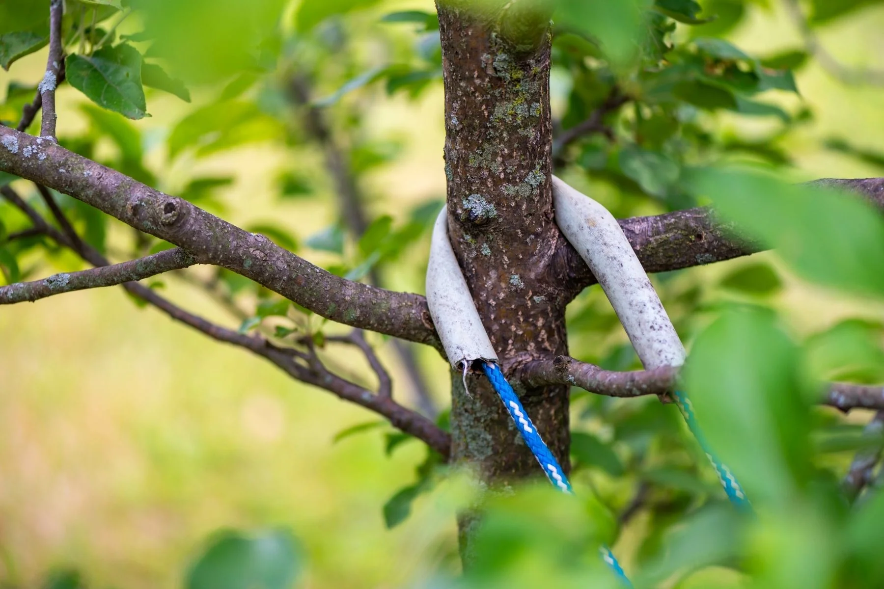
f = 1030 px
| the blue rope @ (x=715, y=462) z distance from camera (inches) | 21.5 |
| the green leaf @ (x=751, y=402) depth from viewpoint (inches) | 16.3 |
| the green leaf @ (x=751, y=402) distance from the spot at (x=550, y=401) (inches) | 12.2 |
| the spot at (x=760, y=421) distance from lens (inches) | 16.4 |
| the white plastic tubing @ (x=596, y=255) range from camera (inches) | 25.3 |
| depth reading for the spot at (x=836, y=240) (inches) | 15.6 |
